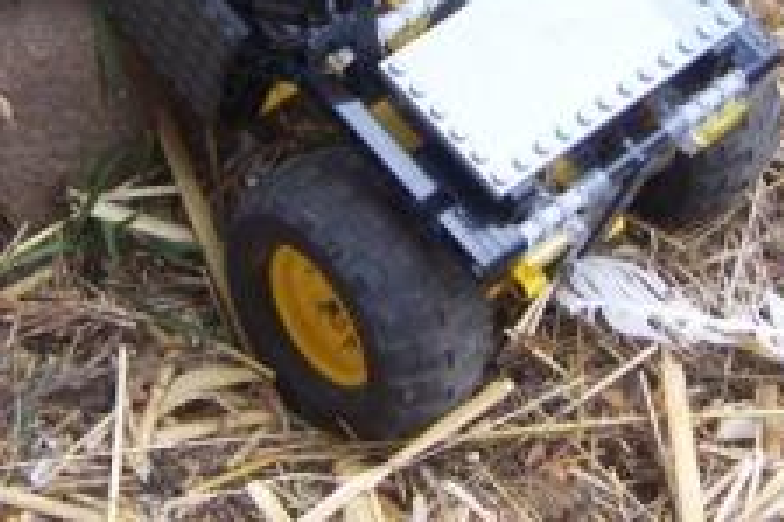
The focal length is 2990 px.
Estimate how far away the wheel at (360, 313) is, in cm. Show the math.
Opposite edges: (243, 192), (463, 402)
Physical size: about 8.4 cm
Size in pixels = sqrt((463 - 243)^2 + (402 - 192)^2) = 304 px
Distance = focal length * physical size / size in pixels = 2990 * 8.4 / 304 = 82.6 cm
